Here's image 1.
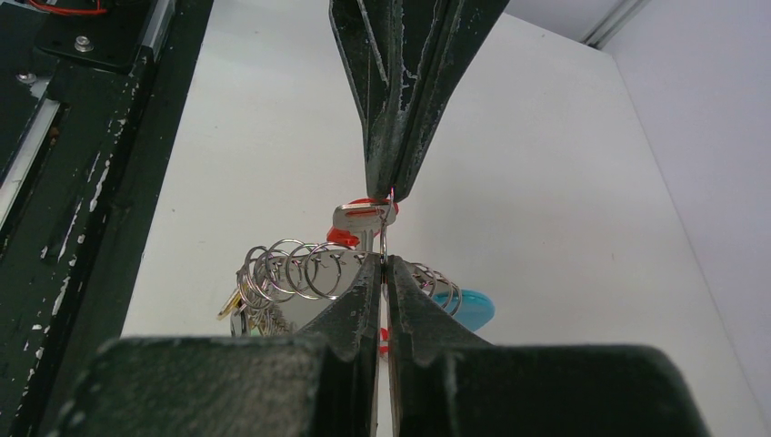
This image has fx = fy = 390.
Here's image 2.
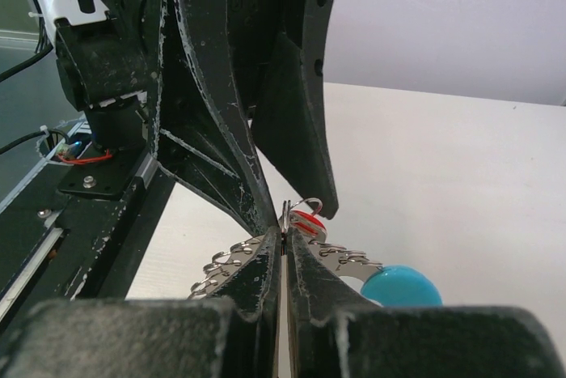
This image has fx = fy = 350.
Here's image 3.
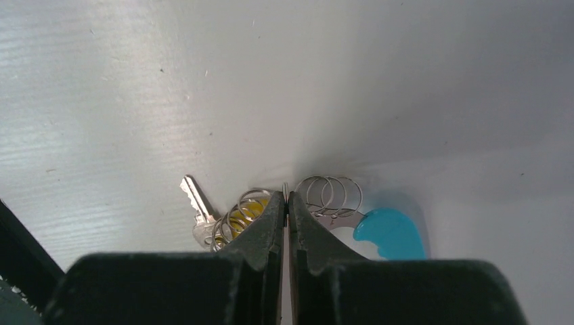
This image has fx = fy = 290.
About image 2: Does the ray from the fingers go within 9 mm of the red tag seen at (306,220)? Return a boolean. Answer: false
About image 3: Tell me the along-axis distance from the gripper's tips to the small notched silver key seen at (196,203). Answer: About 10 mm along the axis.
